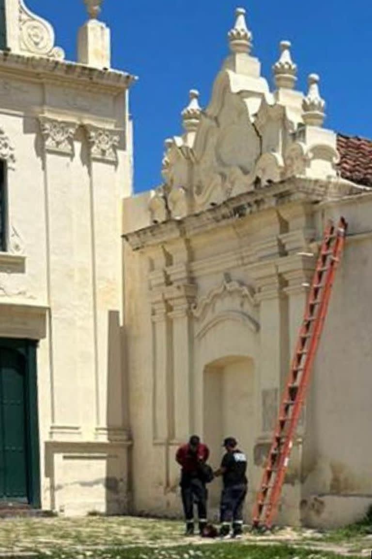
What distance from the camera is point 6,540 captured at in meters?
16.5

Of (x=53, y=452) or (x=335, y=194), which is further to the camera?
(x=53, y=452)

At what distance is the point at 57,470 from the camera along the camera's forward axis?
72.6 ft

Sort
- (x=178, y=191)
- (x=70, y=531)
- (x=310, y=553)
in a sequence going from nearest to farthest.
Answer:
(x=310, y=553) < (x=70, y=531) < (x=178, y=191)

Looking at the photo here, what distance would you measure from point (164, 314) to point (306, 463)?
459 cm

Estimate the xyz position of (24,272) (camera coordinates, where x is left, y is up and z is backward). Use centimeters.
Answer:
(260, 11, -2231)

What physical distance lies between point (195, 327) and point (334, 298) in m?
3.60

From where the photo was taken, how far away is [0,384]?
21938mm

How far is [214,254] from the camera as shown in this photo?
822 inches

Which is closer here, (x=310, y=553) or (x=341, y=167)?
(x=310, y=553)

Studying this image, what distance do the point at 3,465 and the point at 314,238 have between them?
653cm

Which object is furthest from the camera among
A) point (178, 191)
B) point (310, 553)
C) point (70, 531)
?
point (178, 191)

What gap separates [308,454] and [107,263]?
6.22 m

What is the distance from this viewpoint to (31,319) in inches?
875

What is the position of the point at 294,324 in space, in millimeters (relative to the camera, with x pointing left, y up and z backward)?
(-1491, -621, -18969)

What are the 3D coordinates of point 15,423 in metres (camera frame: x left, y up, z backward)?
(2.70, -2.29, -21.95)

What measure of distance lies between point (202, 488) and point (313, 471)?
1.67 meters

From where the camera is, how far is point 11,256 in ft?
72.6

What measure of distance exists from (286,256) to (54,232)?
5083 mm

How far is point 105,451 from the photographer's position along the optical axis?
22.7 meters

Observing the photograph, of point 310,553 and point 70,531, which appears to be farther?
point 70,531

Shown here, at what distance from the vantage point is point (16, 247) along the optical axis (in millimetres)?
22250

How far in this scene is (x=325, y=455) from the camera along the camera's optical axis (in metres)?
18.3
